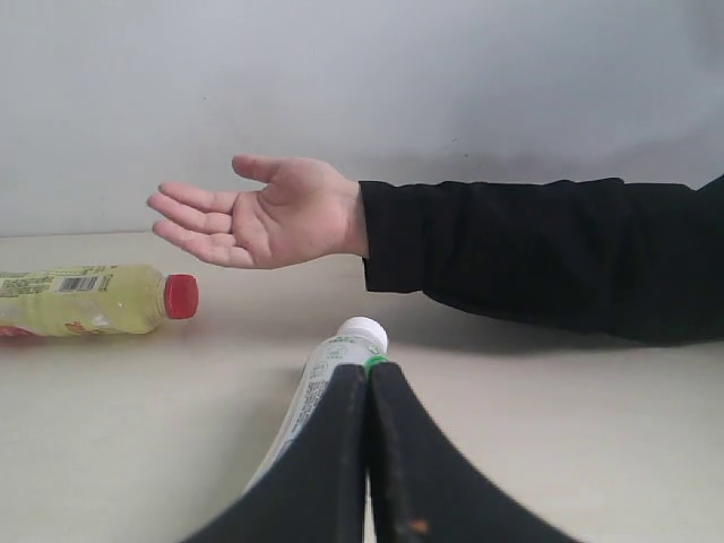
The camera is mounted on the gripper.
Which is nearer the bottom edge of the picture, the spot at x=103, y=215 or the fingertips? The fingertips are closer to the bottom edge than the spot at x=103, y=215.
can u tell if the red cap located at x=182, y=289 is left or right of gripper That's left.
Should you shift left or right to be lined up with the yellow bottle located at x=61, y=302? I'm going with left.
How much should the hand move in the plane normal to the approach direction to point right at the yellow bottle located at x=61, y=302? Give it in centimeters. It's 25.2 cm left and 13.6 cm down in the gripper's frame.
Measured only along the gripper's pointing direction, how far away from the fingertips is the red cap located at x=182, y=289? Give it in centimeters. Around 35.4 cm to go.
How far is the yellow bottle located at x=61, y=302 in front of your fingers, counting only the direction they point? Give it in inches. 13.2 in forward.
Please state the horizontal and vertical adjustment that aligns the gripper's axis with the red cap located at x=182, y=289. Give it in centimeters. The sideways and vertical offset from the gripper's axis to the red cap located at x=182, y=289 is 15.5 cm left and 13.3 cm down.
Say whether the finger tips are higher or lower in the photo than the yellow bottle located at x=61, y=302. In the photo, the finger tips appear lower than the yellow bottle located at x=61, y=302.
